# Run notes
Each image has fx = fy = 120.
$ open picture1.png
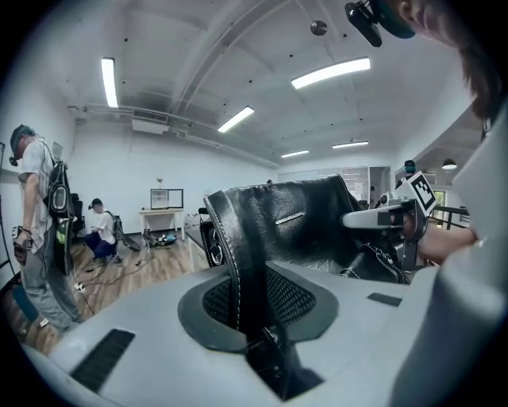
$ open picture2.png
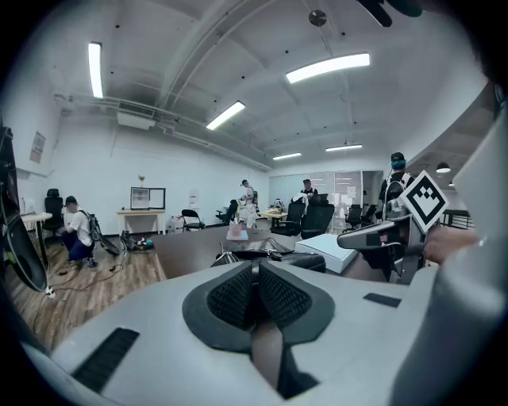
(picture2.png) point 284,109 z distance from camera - 2.96 meters
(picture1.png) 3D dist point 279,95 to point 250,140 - 2.11 meters
